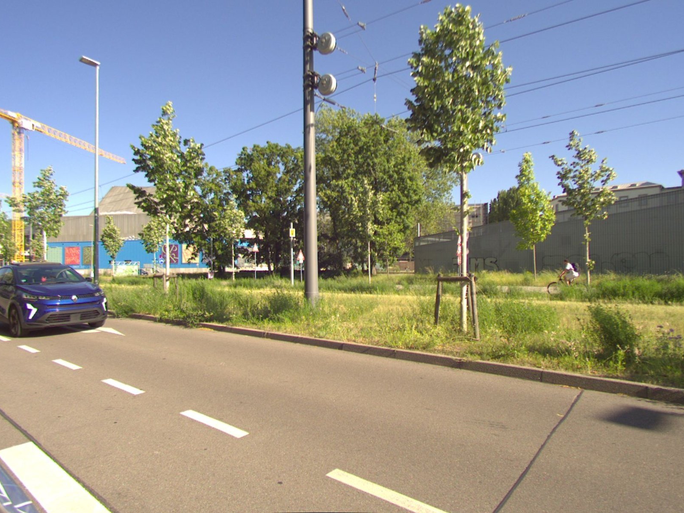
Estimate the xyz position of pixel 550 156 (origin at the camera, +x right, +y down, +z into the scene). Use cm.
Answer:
(794, -372, 1657)

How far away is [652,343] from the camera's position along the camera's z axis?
5602mm

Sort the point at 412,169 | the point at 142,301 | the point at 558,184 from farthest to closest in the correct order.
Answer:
the point at 412,169, the point at 558,184, the point at 142,301

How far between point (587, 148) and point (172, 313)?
14734mm

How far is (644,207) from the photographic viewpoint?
1242 inches

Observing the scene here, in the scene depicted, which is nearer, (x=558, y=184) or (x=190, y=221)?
(x=558, y=184)

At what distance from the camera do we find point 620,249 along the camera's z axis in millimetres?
32488

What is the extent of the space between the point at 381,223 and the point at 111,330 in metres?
32.3

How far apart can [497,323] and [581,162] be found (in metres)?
11.6

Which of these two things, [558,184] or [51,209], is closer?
[558,184]

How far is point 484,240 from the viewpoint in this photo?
39.5 m

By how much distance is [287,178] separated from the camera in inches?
1932

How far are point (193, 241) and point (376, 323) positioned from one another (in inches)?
1723

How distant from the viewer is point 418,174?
49063 mm

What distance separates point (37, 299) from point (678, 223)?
3667cm

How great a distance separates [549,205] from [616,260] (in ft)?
25.9

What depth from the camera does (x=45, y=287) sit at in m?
9.72

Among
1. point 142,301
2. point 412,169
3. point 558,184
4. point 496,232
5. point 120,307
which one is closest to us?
point 142,301

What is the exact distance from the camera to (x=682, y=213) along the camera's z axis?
98.7ft

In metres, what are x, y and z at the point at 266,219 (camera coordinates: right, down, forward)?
(-8.68, -4.05, 48.44)

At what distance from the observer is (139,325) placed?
10.3m

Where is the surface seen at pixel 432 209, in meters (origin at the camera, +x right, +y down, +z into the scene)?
(10.88, -5.52, 51.72)

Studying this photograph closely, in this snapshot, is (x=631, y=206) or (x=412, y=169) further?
(x=412, y=169)
